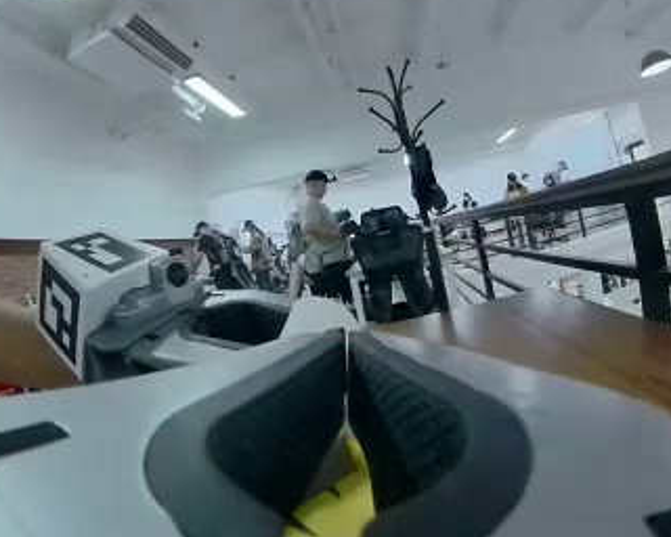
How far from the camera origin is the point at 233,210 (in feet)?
17.39

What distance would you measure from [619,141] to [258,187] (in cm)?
702.6

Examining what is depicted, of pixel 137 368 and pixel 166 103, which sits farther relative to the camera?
pixel 166 103

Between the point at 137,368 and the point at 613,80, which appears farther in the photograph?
the point at 613,80

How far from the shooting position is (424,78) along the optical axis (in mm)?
4417

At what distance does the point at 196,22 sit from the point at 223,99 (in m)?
1.02

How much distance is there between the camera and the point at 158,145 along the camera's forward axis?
4.34 meters

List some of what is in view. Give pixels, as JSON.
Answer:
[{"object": "coat stand", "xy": [403, 147]}]

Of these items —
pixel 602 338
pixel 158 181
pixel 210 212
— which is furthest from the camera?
pixel 210 212

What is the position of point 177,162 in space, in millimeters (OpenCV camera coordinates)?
(-2693, -1651, 4770)

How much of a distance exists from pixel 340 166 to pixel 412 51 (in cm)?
226.3

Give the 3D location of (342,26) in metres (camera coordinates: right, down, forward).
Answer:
(0.087, -3.105, 3.279)

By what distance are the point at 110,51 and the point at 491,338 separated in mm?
3392

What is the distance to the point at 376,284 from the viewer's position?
269.9 cm

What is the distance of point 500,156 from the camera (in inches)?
193.58

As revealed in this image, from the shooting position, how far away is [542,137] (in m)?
4.79

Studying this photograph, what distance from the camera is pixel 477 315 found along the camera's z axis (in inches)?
37.52

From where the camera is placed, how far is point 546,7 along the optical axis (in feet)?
10.19
